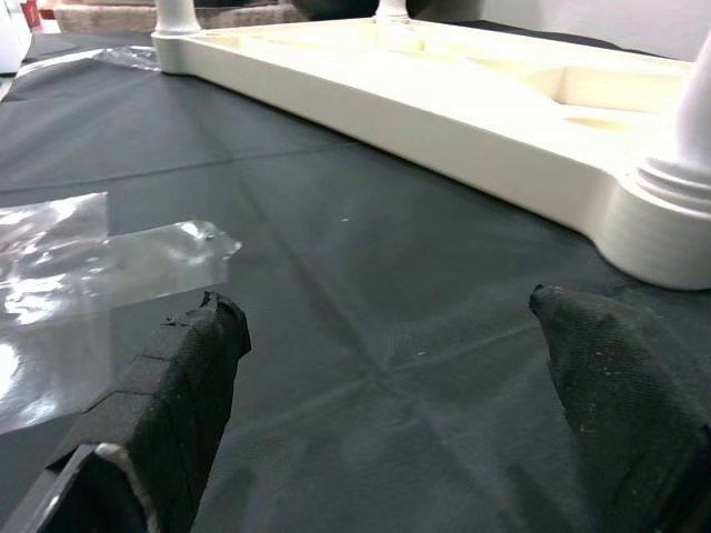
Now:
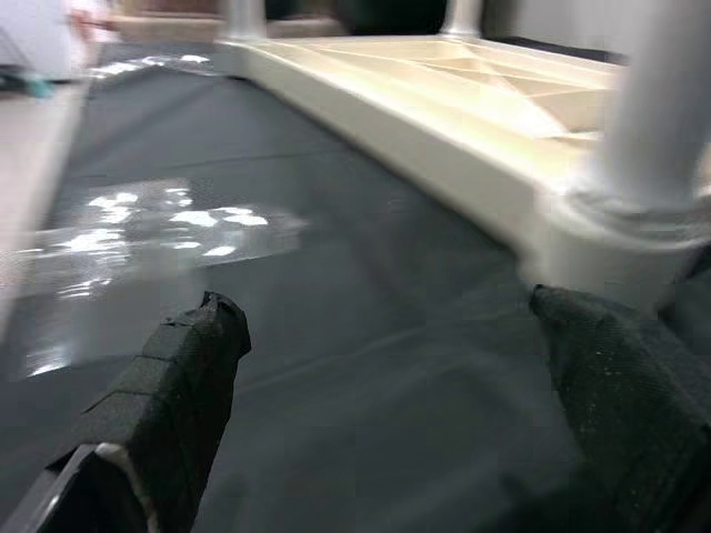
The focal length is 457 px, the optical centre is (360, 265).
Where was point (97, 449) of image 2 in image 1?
on the gripper
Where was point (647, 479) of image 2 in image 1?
on the gripper
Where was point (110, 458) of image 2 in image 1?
on the gripper
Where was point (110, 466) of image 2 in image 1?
on the gripper
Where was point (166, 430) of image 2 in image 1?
on the gripper
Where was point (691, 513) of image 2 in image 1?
on the gripper
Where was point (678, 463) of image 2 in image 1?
on the gripper
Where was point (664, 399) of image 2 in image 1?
on the gripper
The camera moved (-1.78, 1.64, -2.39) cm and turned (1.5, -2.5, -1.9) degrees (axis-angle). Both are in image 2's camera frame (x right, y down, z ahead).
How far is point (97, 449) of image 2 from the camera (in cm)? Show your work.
In image 1: it moves with the camera, so can't triangulate
Estimated depth ~ 5.7 cm
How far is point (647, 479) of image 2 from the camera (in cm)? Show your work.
In image 1: it moves with the camera, so can't triangulate
Estimated depth ~ 6.7 cm
